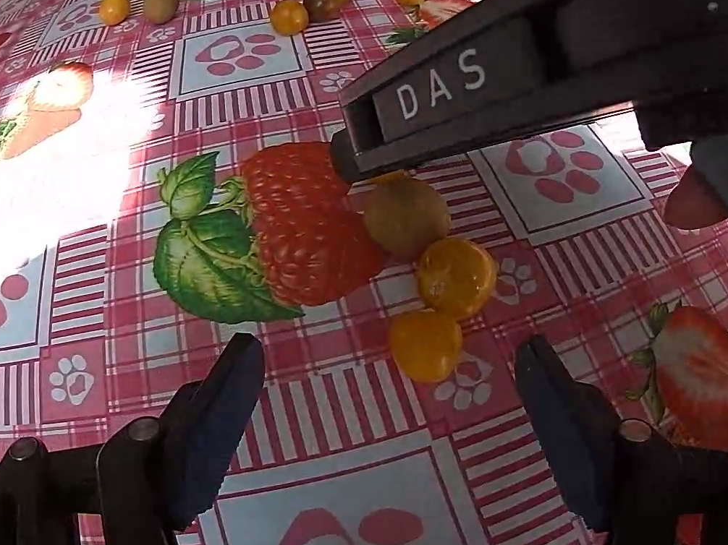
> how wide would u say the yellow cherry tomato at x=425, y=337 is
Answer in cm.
2.0 centimetres.
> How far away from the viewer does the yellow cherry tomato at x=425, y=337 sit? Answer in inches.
4.6 inches.
